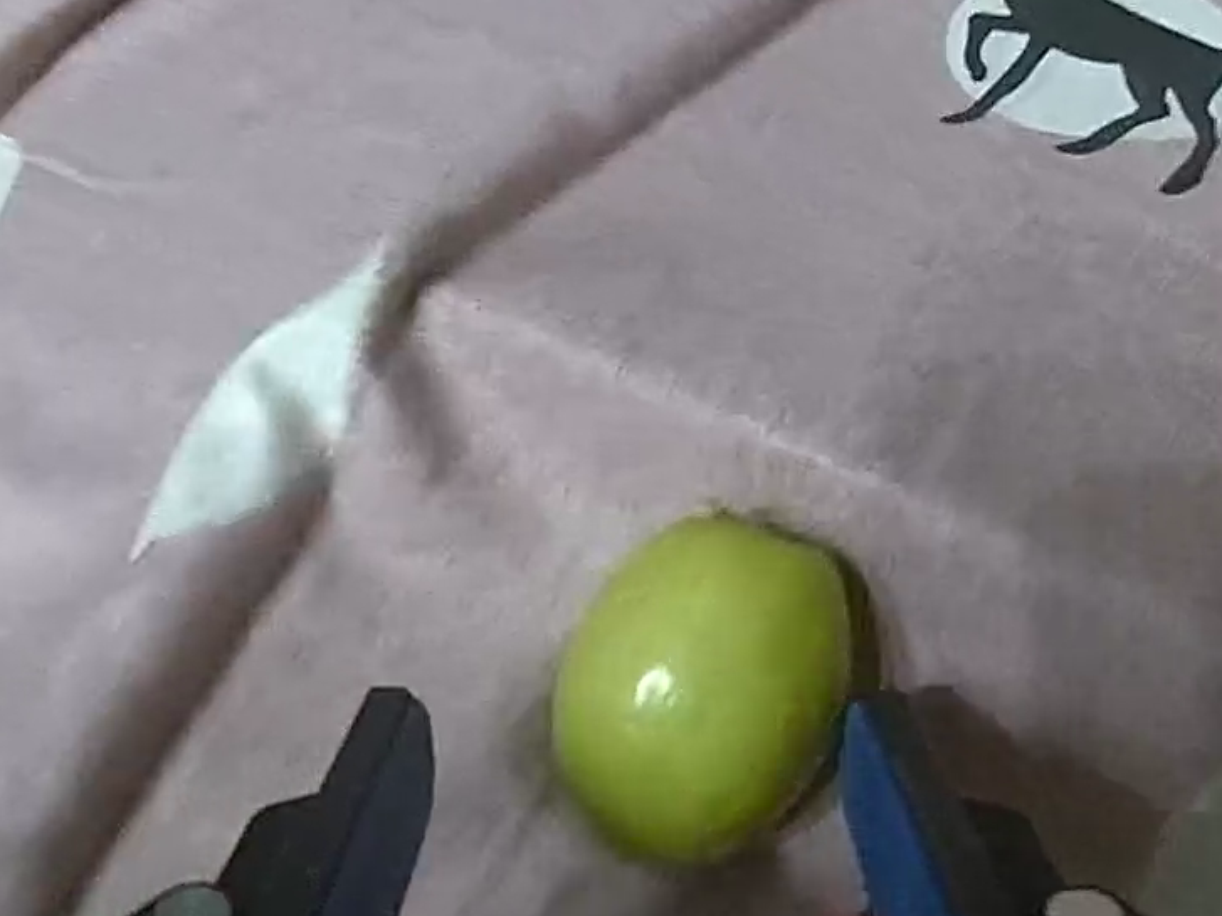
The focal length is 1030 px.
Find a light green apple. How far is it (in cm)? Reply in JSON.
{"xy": [703, 674], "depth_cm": 11.4}
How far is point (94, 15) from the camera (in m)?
0.285
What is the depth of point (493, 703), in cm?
14.6
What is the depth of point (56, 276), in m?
0.226
